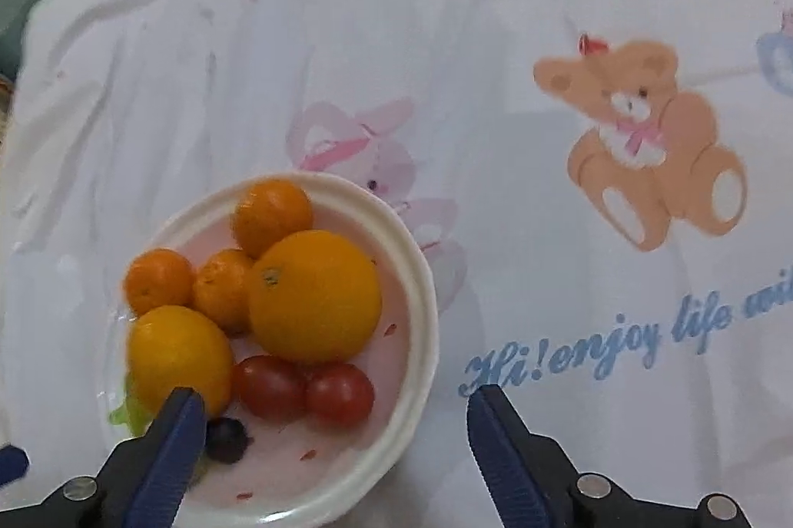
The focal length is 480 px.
Starting at the bear in the picture, would you move down or up to reach the red tomato seen at (340, 397)? down
Relative position in the image: is the red tomato seen at (340, 397) right or left of the bear? left
Is a finger opening of 6.9 centimetres too small for the red tomato seen at (340, 397)? (yes/no) no
